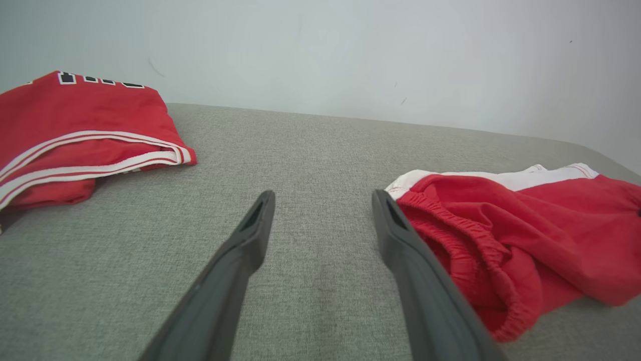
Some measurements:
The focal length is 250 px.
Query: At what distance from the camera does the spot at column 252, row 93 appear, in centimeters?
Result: 54.9 centimeters
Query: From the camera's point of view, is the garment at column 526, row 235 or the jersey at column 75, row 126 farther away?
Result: The jersey
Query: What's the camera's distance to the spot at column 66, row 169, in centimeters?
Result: 18.9 centimeters
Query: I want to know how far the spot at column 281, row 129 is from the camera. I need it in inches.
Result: 13.2 inches
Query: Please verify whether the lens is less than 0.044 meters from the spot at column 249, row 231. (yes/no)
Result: No
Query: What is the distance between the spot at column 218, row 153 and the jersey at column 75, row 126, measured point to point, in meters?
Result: 0.126 meters
